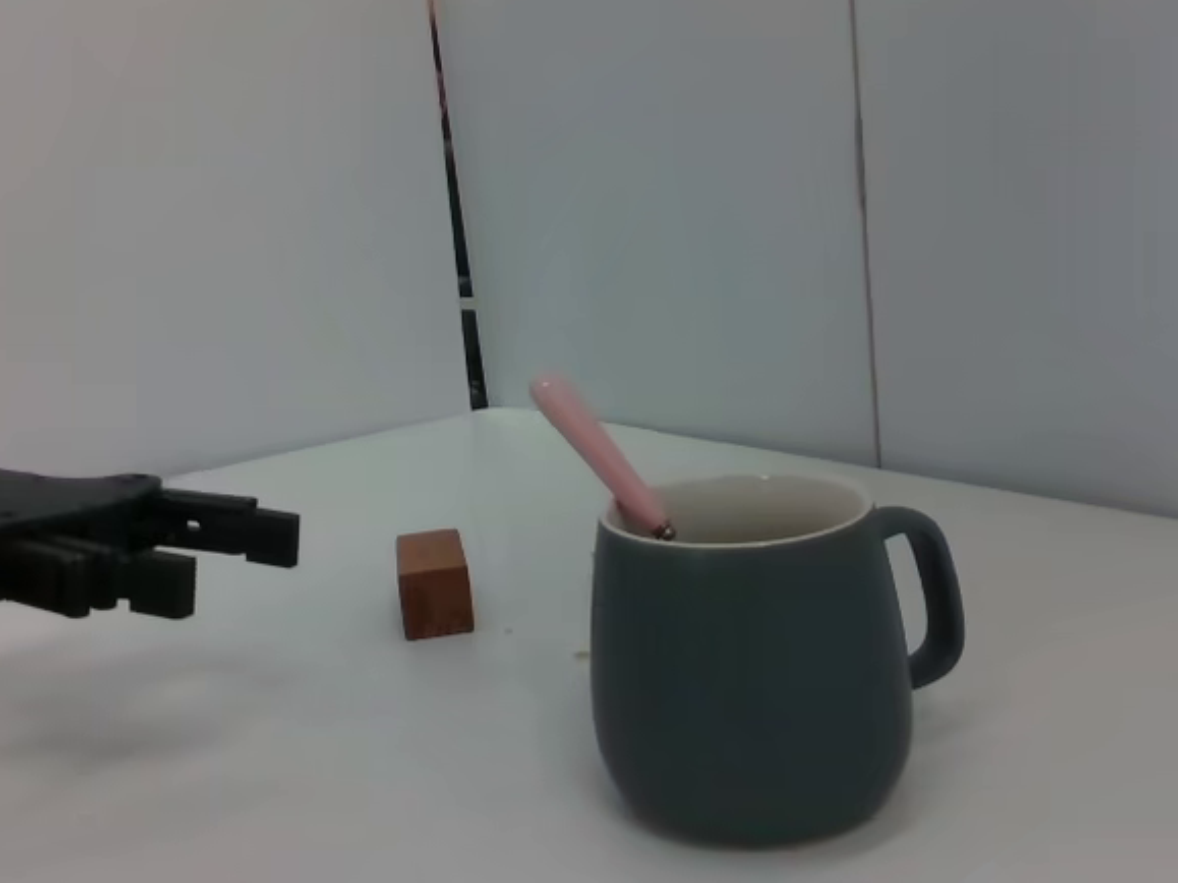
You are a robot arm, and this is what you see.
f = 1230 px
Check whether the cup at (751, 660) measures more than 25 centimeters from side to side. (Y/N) N
